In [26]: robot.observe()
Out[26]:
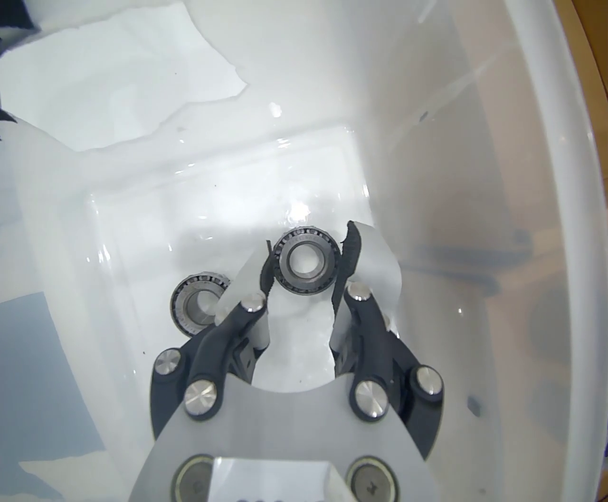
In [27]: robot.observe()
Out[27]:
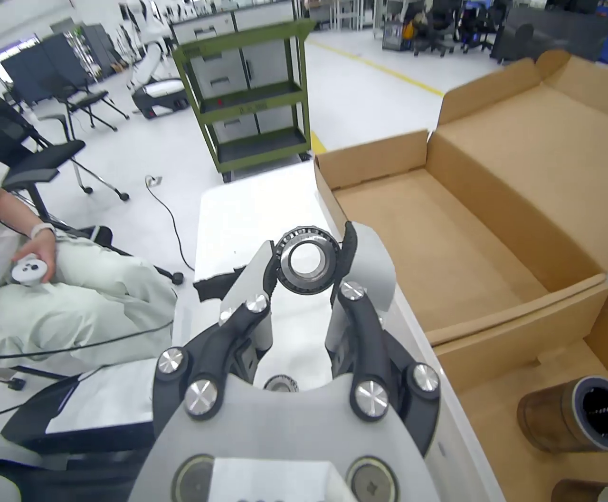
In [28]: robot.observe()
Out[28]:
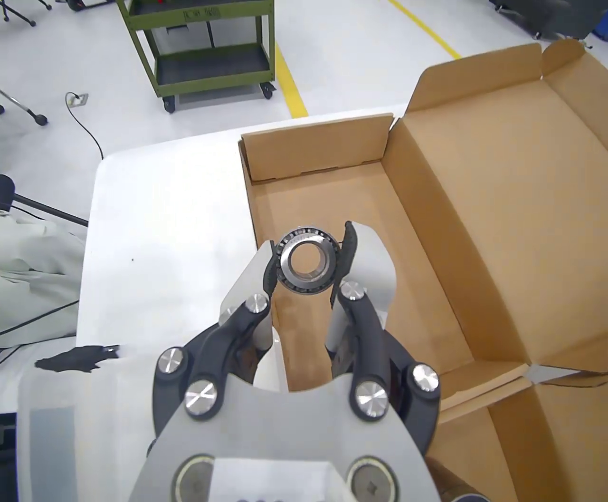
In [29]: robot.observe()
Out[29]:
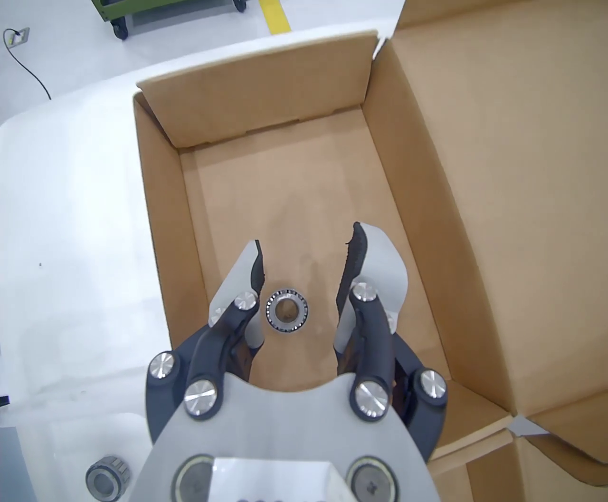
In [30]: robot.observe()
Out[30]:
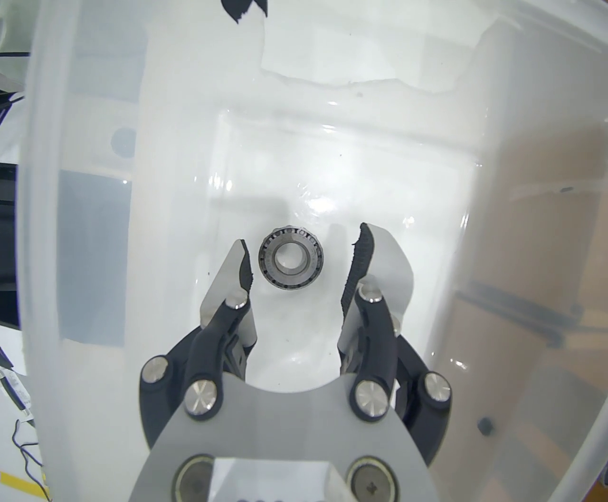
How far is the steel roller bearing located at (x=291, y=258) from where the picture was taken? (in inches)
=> around 5.5 inches
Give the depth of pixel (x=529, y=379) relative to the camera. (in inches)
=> around 3.7 inches
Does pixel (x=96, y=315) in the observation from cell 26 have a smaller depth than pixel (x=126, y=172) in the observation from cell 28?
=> yes
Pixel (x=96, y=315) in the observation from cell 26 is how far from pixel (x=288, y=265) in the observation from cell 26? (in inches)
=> around 5.0 inches
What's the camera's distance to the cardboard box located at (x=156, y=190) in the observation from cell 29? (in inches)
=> around 6.8 inches
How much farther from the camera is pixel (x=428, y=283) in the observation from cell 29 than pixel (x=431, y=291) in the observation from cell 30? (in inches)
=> 1.9 inches
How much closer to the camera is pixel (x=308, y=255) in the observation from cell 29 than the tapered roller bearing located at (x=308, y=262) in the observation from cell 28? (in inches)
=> 2.5 inches
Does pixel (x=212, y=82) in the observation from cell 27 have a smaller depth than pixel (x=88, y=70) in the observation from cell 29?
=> no
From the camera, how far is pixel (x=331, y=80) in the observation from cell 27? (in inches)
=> around 103.2 inches
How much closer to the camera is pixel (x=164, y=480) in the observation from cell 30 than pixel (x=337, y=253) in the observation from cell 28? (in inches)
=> 3.1 inches
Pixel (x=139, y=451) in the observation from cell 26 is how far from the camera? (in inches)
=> around 5.6 inches
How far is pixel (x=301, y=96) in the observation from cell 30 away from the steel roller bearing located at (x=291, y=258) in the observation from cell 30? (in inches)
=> around 3.9 inches
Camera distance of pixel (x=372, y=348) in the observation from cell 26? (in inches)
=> around 2.7 inches
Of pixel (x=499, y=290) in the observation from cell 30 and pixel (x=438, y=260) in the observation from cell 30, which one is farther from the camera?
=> pixel (x=438, y=260) in the observation from cell 30
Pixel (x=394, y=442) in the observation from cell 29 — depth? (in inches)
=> around 1.9 inches
